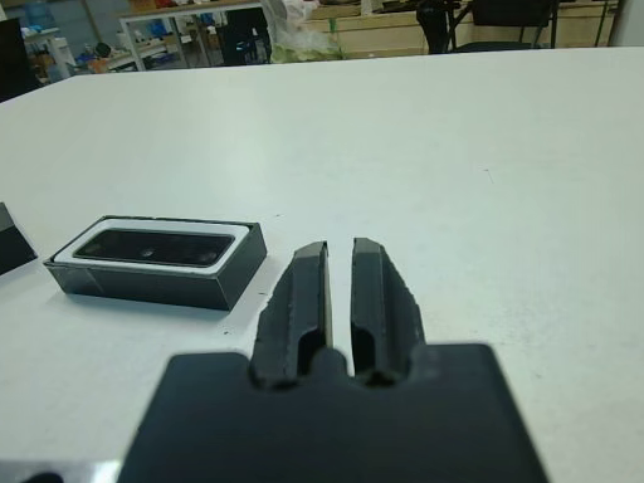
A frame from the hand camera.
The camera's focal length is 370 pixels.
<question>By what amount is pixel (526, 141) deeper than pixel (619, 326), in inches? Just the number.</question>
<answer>6.0</answer>
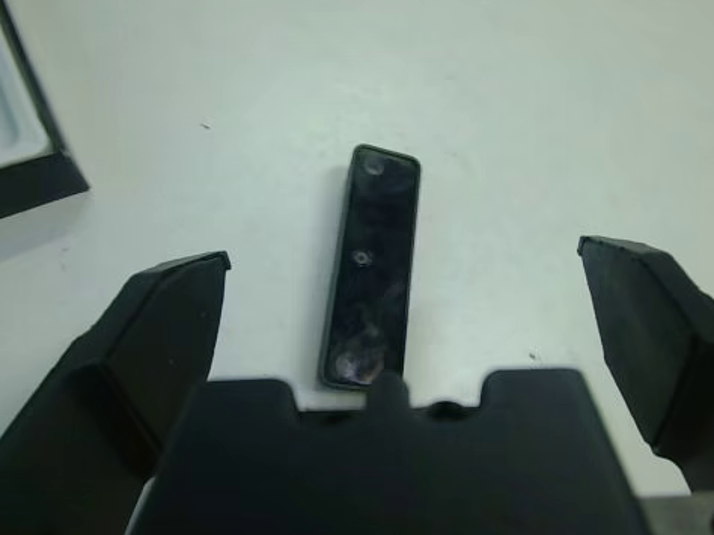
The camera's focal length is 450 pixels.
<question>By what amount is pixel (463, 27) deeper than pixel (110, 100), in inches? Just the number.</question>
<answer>1.9</answer>
